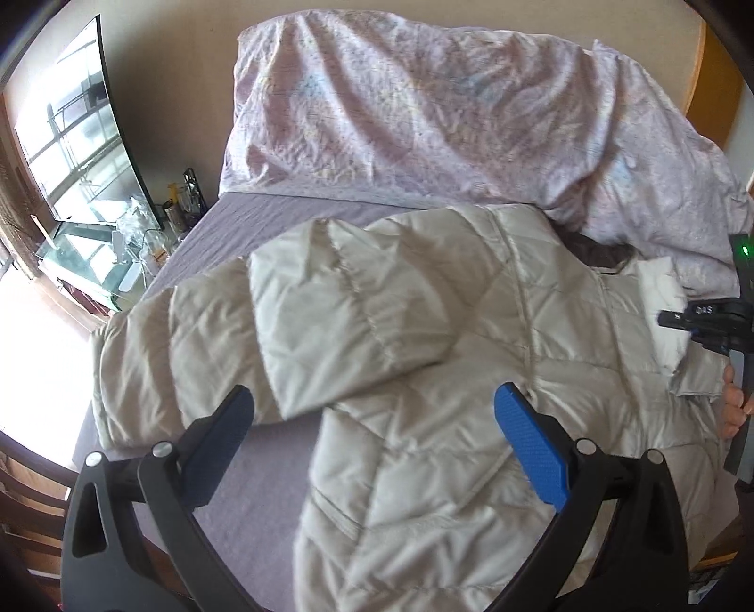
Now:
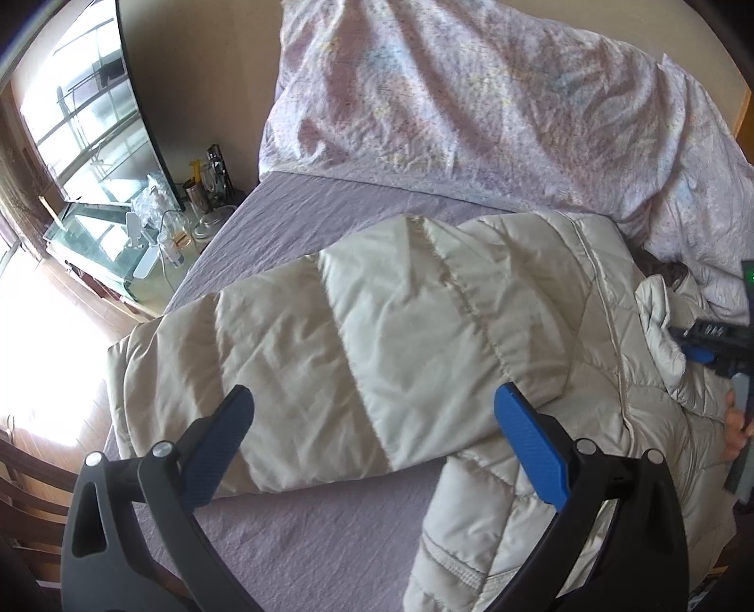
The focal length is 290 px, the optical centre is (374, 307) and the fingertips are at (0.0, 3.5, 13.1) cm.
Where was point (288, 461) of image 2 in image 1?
[206, 406]
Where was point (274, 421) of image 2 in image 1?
[200, 377]
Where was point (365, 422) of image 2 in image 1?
[264, 377]
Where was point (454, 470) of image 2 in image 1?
[330, 419]
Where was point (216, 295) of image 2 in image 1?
[171, 289]
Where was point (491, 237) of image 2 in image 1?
[389, 230]
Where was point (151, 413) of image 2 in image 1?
[118, 377]
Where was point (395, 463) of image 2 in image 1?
[284, 411]
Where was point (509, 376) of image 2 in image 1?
[379, 340]
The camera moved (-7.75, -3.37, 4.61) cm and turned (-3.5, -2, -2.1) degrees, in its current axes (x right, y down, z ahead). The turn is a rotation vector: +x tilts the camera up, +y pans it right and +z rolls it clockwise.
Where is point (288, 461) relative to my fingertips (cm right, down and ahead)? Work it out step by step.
In image 1: (206, 406)
Lens distortion: large, but it mostly cancels out here
With the camera's turn undone = (206, 406) rotated by (3.5, 2, 2.1) degrees = (219, 379)
Shift in y = 379 − 461 = -82 px
Pixels from centre = 379 − 307 = 72 px
Depth = (focal length × move down − pixels from centre × move ahead) ÷ shift = (290 × (-3.37) − 72 × 4.61) ÷ (-82) = (-977.3 − 331.92) ÷ (-82) = -1309.22 ÷ (-82) = 16.0 cm
Right of the camera ≈ -5.5 cm
Down from the camera ≈ 9.8 cm
From the fingertips = (right, down, depth) − fingertips = (-5.5, 9.8, 16.0) − (0.0, 3.5, 13.1) = (-5.5, 6.3, 2.9) cm
Would closing now pinch that exact spot? no
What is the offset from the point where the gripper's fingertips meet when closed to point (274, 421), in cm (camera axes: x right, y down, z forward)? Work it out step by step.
In image 1: (200, 377)
Lens distortion: large, but it mostly cancels out here
With the camera's turn undone = (200, 377) rotated by (3.5, 2, 2.1) degrees = (213, 351)
Shift in y = 351 − 421 = -70 px
Pixels from centre = 351 − 307 = 44 px
Depth = (focal length × move down − pixels from centre × move ahead) ÷ shift = (290 × (-3.37) − 44 × 4.61) ÷ (-70) = (-977.3 − 202.84) ÷ (-70) = -1180.14 ÷ (-70) = 16.9 cm
Right of the camera ≈ -6.5 cm
Down from the camera ≈ 7.4 cm
From the fingertips = (right, down, depth) − fingertips = (-6.5, 7.4, 16.9) − (0.0, 3.5, 13.1) = (-6.5, 3.9, 3.8) cm
Would closing now pinch that exact spot? no
